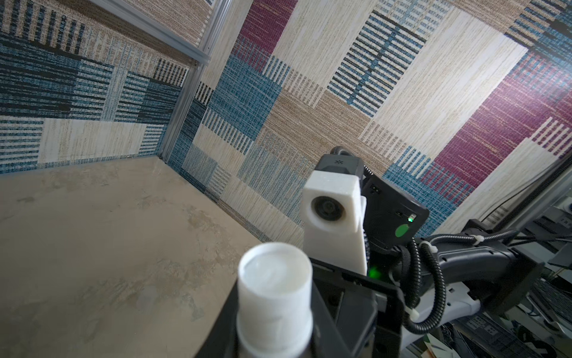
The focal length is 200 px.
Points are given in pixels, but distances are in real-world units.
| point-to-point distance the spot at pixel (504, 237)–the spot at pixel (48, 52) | 87.5 cm |
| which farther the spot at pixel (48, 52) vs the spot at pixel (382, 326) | The spot at pixel (48, 52) |
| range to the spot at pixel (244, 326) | 6.2 cm |
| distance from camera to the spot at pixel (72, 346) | 27.3 cm |
